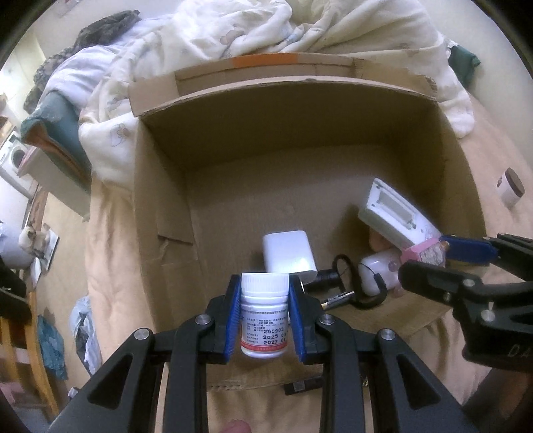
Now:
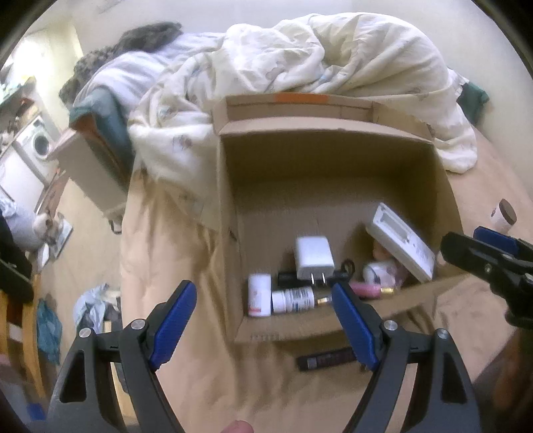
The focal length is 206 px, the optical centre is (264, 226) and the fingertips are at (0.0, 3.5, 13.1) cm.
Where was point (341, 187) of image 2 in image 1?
[323, 161]
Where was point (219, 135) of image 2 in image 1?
[139, 115]
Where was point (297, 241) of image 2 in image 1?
[265, 240]
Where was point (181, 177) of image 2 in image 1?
[122, 174]
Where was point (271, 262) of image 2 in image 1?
[236, 267]
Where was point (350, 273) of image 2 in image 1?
[342, 272]
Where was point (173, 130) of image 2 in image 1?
[112, 121]
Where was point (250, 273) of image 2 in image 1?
[213, 283]
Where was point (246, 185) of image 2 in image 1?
[200, 169]
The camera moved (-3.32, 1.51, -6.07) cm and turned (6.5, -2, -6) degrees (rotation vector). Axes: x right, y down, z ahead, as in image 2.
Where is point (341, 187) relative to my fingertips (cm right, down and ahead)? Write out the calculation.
Match in image 1: (323, 161)
Lens distortion: small
Without the rotation = (323, 161) rotated by (-6.5, 2, 6) degrees = (334, 192)
Parallax in x = 334 − 341 = -7 px, too small to triangulate
Estimated depth ≈ 28.3 cm
Right of the camera ≈ 11.3 cm
Down from the camera ≈ -5.7 cm
From the fingertips = (right, down, depth) − fingertips = (11.3, -5.7, 28.3) − (0.0, 3.5, 13.1) = (11.3, -9.2, 15.2) cm
Between the fingers? no
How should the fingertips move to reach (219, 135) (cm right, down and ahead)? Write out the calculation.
Match in image 1: (139, 115)
Lens distortion: too large to triangulate
Estimated depth ≈ 18.1 cm
Right of the camera ≈ -4.3 cm
Down from the camera ≈ -8.7 cm
From the fingertips = (right, down, depth) − fingertips = (-4.3, -8.7, 18.1) − (0.0, 3.5, 13.1) = (-4.3, -12.2, 5.0) cm
Between the fingers? no
